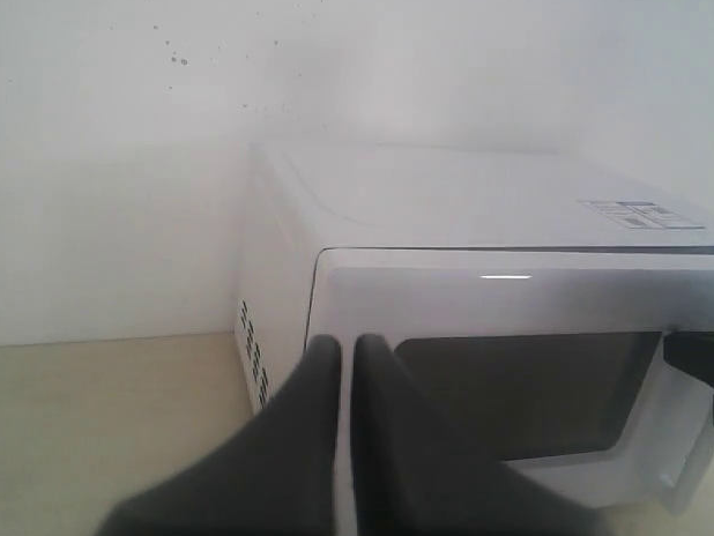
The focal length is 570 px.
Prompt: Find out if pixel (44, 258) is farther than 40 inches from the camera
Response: No.

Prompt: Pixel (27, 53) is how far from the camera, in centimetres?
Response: 47.3 centimetres.

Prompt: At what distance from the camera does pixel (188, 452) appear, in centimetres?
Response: 51.9 centimetres.

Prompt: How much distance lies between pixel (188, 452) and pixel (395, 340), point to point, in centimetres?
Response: 25.8 centimetres.

